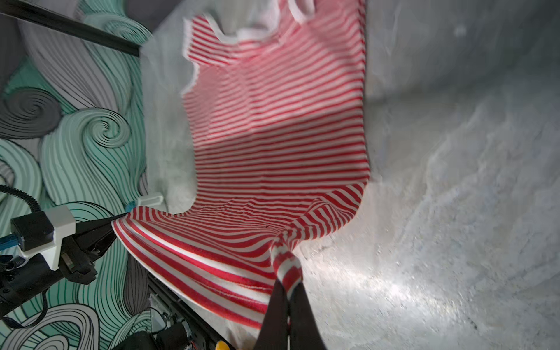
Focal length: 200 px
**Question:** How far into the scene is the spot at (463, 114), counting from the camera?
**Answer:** 16.9 cm

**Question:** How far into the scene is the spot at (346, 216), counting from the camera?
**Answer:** 22.5 cm

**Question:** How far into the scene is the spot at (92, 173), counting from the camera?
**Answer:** 60.3 cm

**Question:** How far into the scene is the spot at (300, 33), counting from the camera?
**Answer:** 25.3 cm

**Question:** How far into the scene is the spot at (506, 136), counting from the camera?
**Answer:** 15.4 cm

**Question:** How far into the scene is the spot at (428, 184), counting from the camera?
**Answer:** 18.7 cm

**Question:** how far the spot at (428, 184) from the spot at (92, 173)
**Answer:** 84.1 cm

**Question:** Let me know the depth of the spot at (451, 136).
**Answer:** 17.5 cm

